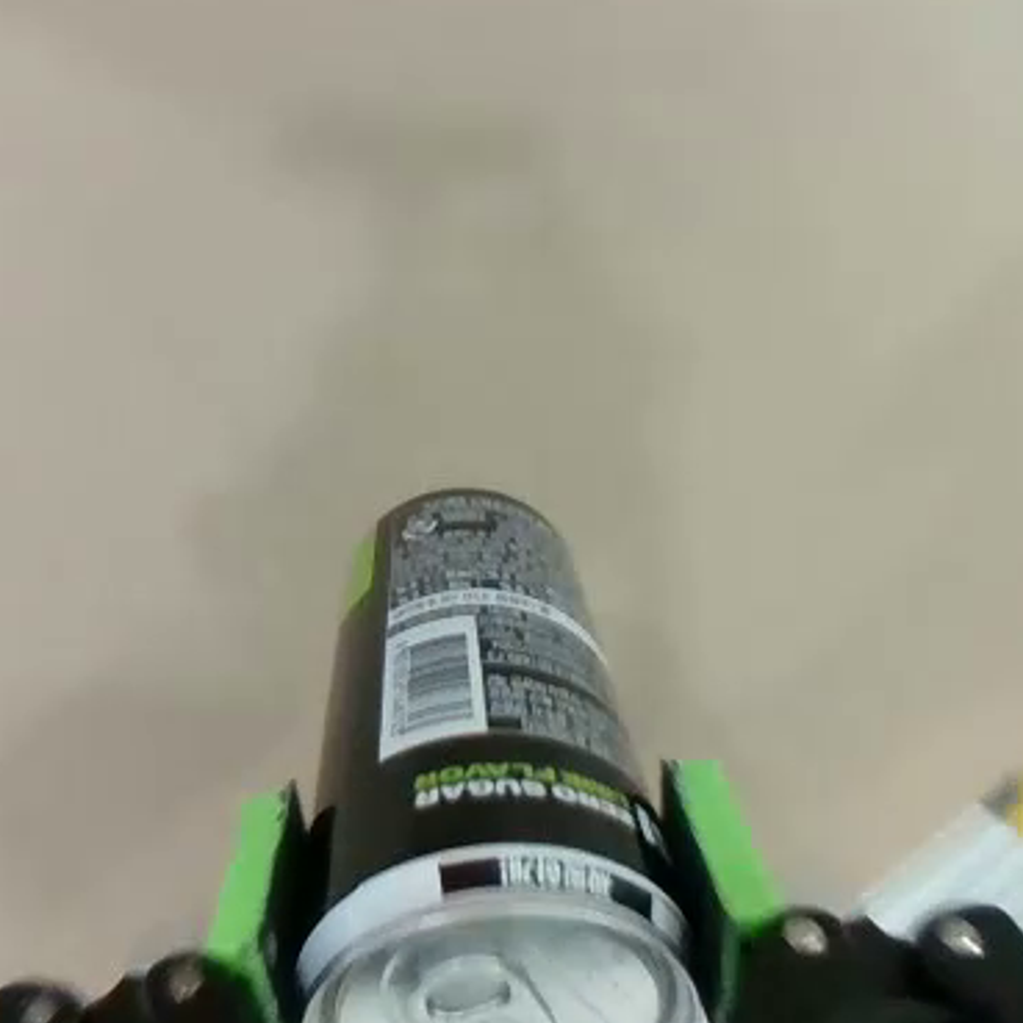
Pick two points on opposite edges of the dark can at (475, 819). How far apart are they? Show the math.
Actual size ≈ 4.5 cm
Edge pixels: (320, 831), (646, 806)
Size in the image = √((646 - 320)² + (831 - 806)²) = 327 px
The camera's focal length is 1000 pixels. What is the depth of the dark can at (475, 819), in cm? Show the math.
Depth = focal length × actual size / size in the image = 1000 × 4.5 / 327 = 13.8 cm
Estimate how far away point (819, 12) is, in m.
0.294
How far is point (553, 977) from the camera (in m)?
0.113
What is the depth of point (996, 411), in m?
0.331
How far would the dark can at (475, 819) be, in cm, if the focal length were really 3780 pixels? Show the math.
Depth = focal length × actual size / size in the image = 3780 × 4.5 / 327 = 52.0 cm
